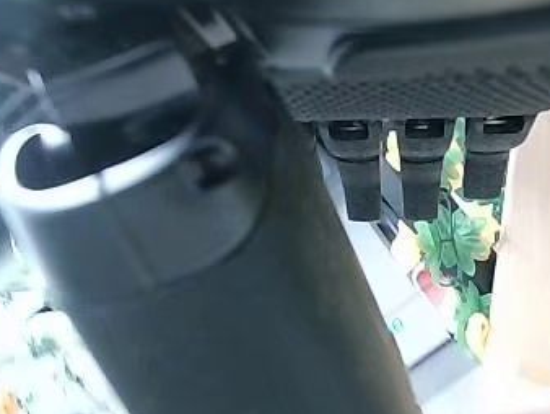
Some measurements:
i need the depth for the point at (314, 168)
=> It's about 6.9 cm away.
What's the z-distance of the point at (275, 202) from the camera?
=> I'd estimate 6.3 cm.
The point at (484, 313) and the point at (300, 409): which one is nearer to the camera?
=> The point at (300, 409) is the nearer one.
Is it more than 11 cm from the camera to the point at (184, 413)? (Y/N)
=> N
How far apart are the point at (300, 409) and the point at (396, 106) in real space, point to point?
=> Approximately 4.9 cm.
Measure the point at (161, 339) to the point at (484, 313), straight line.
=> Around 29.5 cm.
